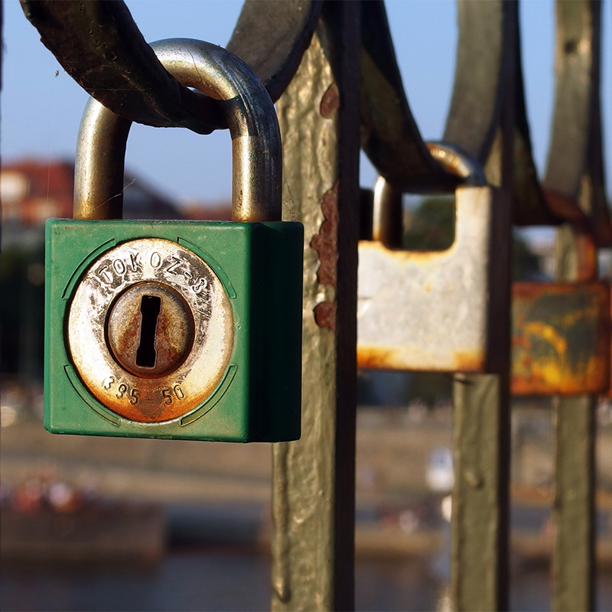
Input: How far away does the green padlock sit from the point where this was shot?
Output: 14.4 inches
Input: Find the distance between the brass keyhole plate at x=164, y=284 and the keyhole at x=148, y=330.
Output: 0.4 inches
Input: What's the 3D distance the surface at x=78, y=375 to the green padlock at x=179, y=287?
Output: 1.2 inches
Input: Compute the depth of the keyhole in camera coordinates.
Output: 14.4 inches
